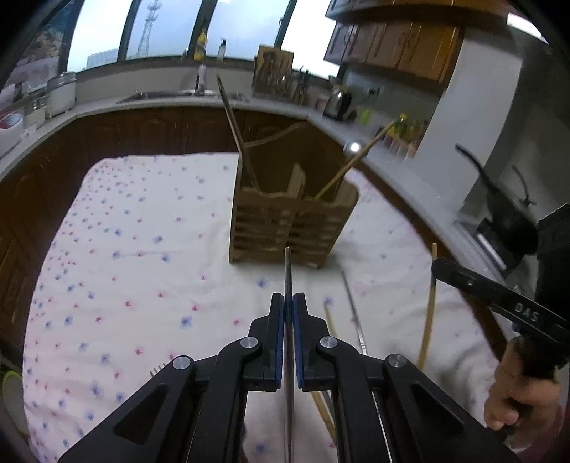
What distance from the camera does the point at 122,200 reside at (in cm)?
33.5

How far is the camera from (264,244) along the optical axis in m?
0.314

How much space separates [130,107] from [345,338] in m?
1.371

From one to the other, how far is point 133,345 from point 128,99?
151.3 cm

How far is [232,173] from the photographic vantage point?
499 millimetres

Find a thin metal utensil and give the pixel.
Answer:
(288, 264)

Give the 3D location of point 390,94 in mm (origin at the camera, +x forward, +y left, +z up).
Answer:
(1214, -749, 1092)

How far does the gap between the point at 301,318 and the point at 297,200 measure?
0.190 meters

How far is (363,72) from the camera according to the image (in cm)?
133.1

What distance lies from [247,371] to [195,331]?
0.198m

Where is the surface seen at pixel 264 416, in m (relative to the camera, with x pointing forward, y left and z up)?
(0.171, 0.025, -0.178)

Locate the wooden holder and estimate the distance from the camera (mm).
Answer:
[292, 228], 298 mm

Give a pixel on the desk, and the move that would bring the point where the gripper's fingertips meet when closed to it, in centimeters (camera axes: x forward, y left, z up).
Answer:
(143, 249), offset (14.9, 22.0, 2.4)

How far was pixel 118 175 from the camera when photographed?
1.247ft

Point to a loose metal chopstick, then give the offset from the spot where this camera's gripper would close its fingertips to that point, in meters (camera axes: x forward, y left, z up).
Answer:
(351, 303), offset (0.181, -0.094, -0.056)

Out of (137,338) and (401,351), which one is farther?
(401,351)

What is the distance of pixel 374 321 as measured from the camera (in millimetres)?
294

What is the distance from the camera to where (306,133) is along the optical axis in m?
0.253

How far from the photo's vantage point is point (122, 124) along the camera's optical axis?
0.823 meters

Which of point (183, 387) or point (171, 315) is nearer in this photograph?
point (183, 387)

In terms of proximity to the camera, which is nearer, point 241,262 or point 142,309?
point 142,309
